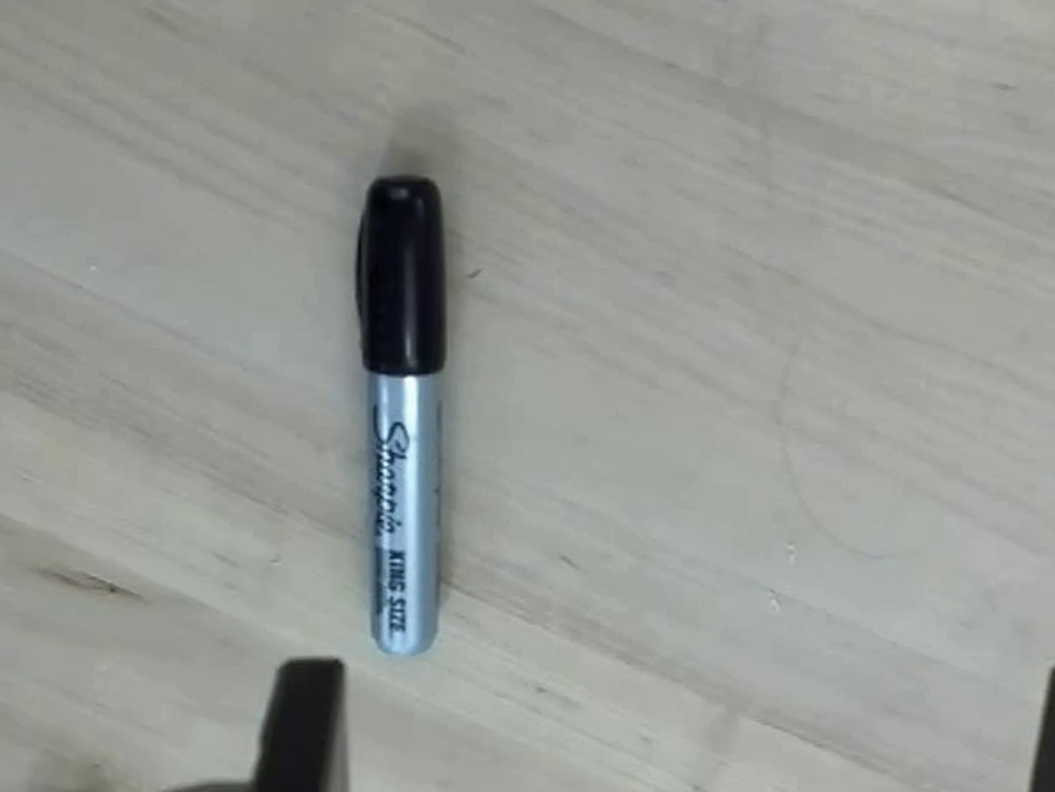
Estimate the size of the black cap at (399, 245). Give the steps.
Actual size ~ 5.1 cm
Edges: (399, 176), (401, 374)
Size in the image = sqrt((401 - 399)**2 + (374 - 176)**2) = 198 px
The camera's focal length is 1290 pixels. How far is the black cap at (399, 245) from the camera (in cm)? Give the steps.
Distance from the camera = focal length * actual size / size in the image = 1290 * 5.1 / 198 = 33.2 cm
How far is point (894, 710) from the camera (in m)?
0.389
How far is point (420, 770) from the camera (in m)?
0.432
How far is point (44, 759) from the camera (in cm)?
46.2
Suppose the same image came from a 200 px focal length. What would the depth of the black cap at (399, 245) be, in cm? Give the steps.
Distance from the camera = focal length * actual size / size in the image = 200 * 5.1 / 198 = 5.2 cm
